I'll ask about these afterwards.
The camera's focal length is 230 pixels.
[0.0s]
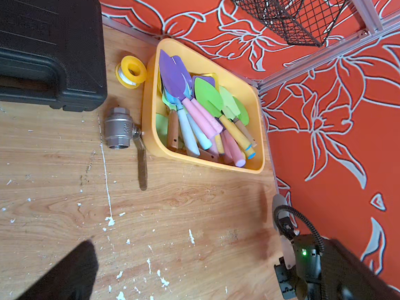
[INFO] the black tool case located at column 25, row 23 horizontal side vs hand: left
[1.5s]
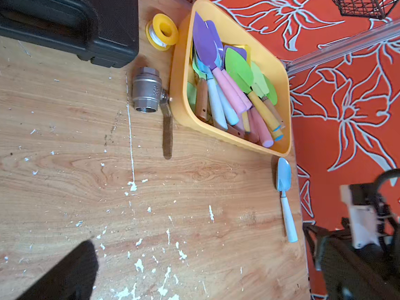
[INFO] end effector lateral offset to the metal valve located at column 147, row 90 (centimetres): left: 9
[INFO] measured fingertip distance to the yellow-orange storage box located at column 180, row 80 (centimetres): 33
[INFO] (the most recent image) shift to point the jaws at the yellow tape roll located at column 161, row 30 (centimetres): left: 9, up: 3
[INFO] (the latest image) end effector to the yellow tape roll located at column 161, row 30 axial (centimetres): 42
